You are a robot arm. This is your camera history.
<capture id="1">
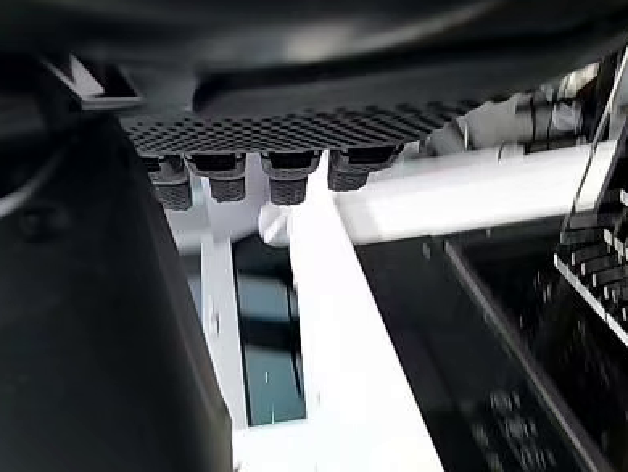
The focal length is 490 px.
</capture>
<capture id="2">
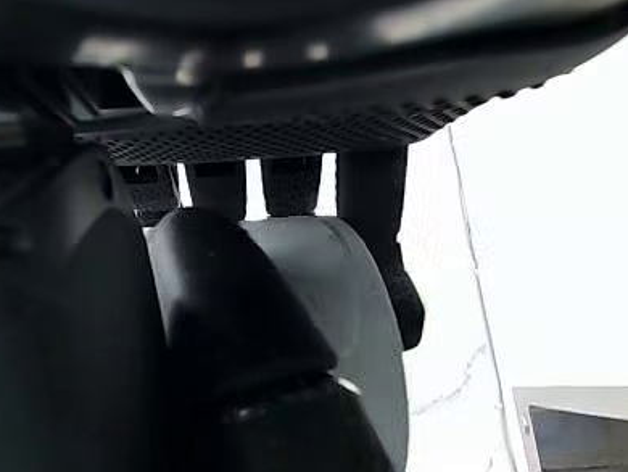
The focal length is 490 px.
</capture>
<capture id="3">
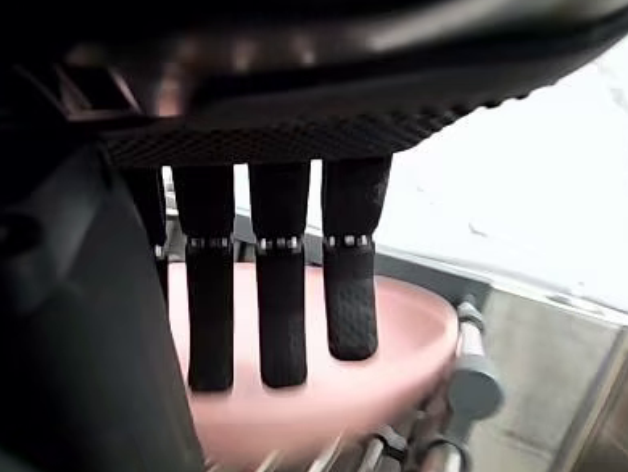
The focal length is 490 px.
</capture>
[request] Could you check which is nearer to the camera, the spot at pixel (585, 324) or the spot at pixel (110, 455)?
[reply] spot at pixel (110, 455)
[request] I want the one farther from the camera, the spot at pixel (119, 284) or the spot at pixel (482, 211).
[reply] spot at pixel (482, 211)
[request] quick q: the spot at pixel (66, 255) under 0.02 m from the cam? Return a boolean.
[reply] False
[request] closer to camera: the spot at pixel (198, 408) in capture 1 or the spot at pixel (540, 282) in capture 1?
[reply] spot at pixel (198, 408) in capture 1
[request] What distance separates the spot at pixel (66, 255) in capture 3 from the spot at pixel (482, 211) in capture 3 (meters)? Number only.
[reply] 0.433
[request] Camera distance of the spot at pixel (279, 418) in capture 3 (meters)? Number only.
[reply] 0.129
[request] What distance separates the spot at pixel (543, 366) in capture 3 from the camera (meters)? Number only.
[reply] 0.275
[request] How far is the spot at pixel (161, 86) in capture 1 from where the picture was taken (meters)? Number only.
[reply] 0.056
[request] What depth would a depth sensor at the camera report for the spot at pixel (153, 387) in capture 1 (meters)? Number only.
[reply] 0.057
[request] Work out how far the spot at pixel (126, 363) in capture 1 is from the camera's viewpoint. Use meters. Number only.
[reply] 0.054
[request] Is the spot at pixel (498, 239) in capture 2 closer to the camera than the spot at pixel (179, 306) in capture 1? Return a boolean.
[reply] False
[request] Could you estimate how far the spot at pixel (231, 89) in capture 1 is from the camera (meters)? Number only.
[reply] 0.058
